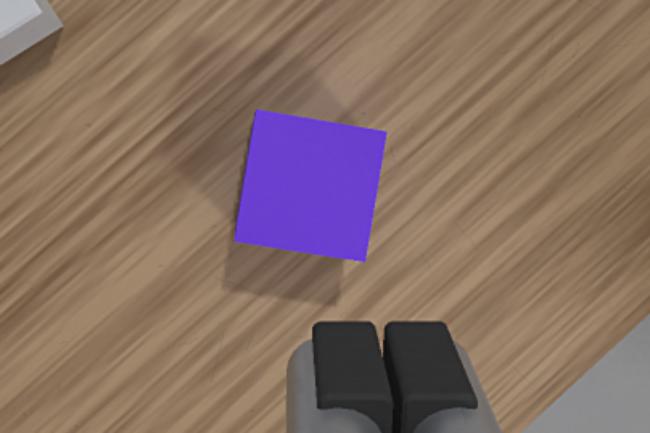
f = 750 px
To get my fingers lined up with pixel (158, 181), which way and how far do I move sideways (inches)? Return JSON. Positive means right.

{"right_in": -2.3}

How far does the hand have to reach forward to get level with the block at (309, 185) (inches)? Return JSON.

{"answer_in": 5.4}

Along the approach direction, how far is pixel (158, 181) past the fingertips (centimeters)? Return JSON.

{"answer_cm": 17.4}

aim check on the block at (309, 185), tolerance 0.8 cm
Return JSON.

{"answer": false}

